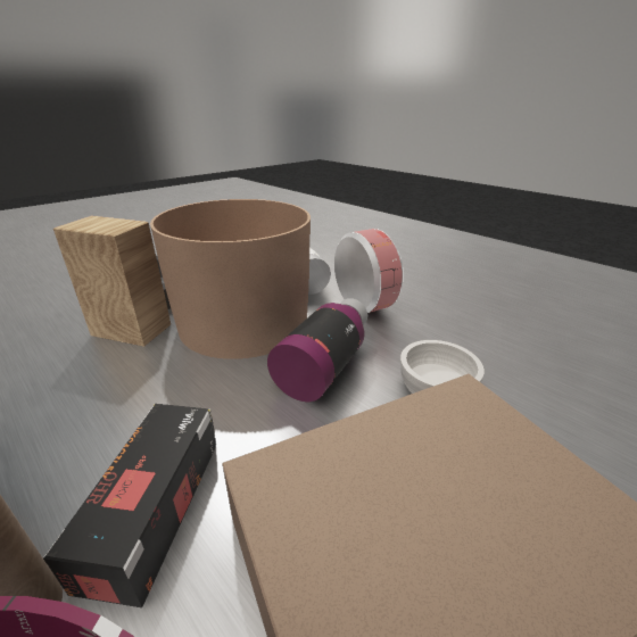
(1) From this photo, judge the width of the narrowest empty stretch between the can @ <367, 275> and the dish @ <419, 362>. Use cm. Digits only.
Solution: 6
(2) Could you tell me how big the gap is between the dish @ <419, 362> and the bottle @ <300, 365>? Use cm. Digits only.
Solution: 3
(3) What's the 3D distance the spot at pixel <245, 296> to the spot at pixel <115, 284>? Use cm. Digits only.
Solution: 12
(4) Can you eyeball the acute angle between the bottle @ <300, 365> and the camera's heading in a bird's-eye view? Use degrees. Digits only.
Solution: 28
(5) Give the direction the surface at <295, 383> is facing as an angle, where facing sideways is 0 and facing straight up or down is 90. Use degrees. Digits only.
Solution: 0
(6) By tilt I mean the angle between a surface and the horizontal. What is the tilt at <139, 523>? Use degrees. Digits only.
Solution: 1
